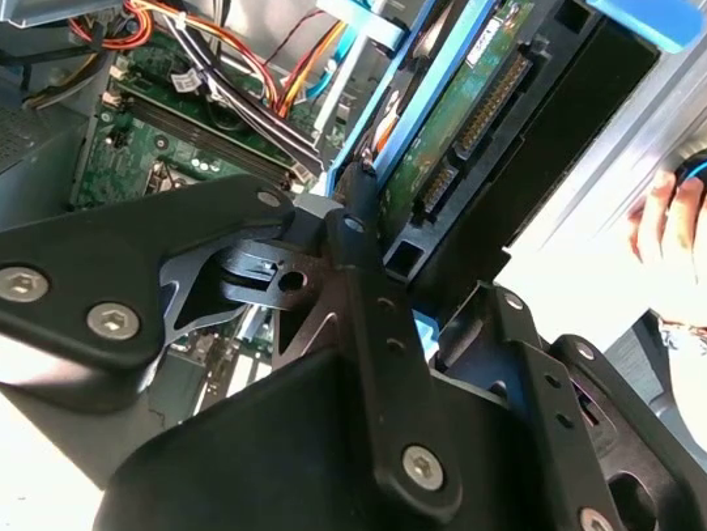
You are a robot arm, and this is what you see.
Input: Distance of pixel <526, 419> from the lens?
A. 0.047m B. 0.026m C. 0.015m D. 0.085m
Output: D
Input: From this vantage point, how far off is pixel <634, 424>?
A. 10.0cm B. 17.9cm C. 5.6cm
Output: A
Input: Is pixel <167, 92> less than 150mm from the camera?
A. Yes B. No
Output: B
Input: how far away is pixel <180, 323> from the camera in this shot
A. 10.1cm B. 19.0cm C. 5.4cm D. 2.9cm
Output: A
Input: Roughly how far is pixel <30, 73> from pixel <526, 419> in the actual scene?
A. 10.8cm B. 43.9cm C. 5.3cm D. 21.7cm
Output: B
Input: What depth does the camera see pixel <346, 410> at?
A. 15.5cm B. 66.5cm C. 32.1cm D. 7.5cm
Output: D
